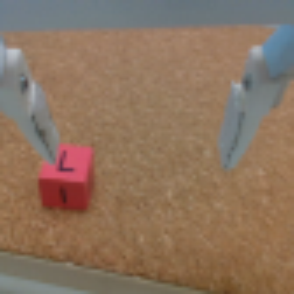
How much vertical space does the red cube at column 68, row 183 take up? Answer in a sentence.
In this pose, the height of the red cube at column 68, row 183 is 3.6 cm.
